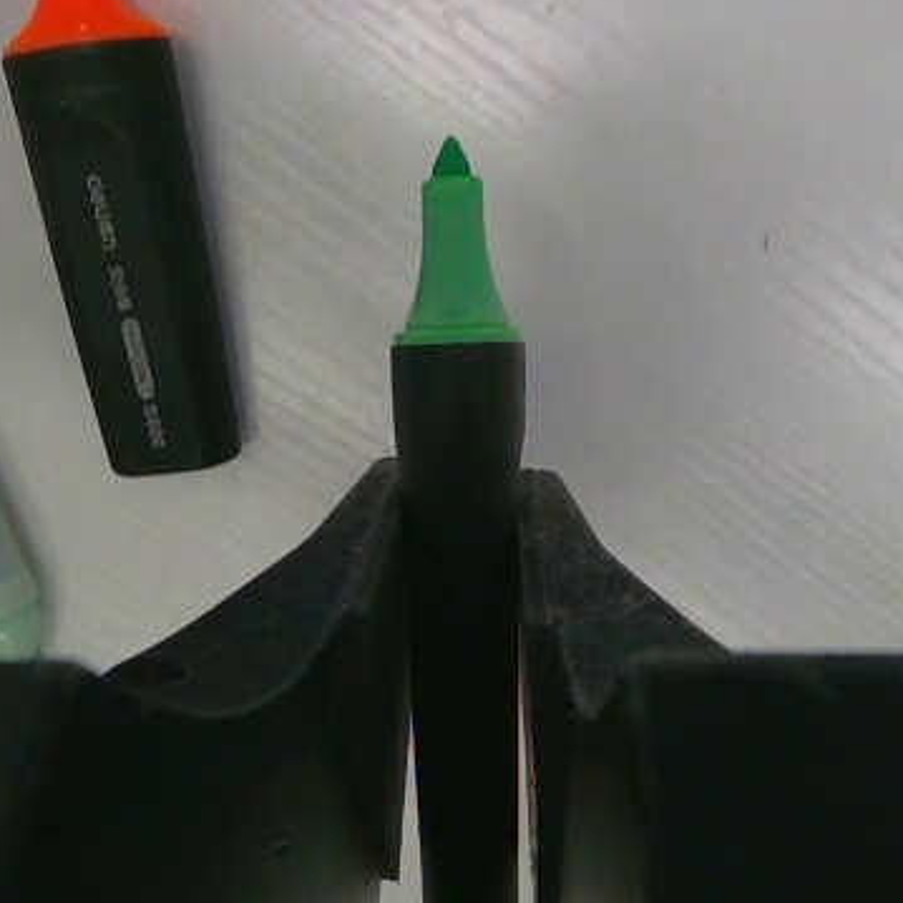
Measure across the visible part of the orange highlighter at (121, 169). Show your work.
True size ≈ 2.5 cm
Endpoints: (37, 190), (188, 153)
Size in pixels = √((188 - 37)² + (190 - 153)²) = 155 px
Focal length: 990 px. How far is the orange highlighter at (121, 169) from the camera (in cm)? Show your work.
Distance from the camera = focal length × true size / size in pixels = 990 × 2.5 / 155 = 16.0 cm
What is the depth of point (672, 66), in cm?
16.4
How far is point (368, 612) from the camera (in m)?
0.10
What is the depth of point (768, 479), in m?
0.18
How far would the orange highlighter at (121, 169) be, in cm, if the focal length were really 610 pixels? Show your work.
Distance from the camera = focal length × true size / size in pixels = 610 × 2.5 / 155 = 9.8 cm
